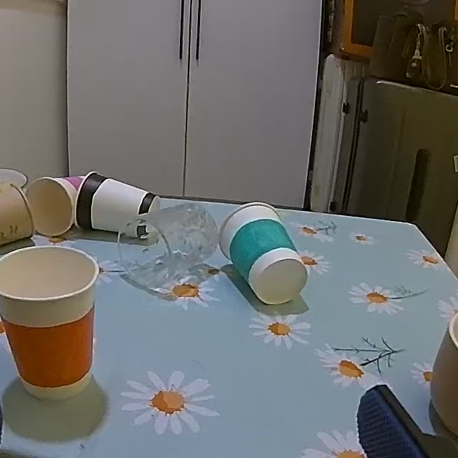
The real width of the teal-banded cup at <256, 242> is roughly 6.0 cm.
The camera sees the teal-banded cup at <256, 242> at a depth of 42.1 cm.
